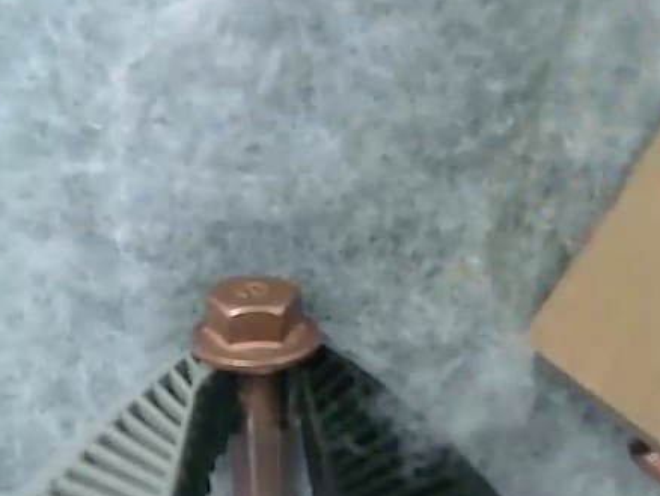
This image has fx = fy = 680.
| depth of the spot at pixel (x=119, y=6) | 10.6 centimeters |
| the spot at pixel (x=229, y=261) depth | 11.5 centimeters |
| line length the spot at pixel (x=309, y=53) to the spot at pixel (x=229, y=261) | 3.7 centimeters |
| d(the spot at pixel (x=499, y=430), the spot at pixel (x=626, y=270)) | 4.0 centimeters |
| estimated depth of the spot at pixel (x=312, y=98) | 11.3 centimeters |
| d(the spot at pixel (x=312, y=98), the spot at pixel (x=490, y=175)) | 3.4 centimeters |
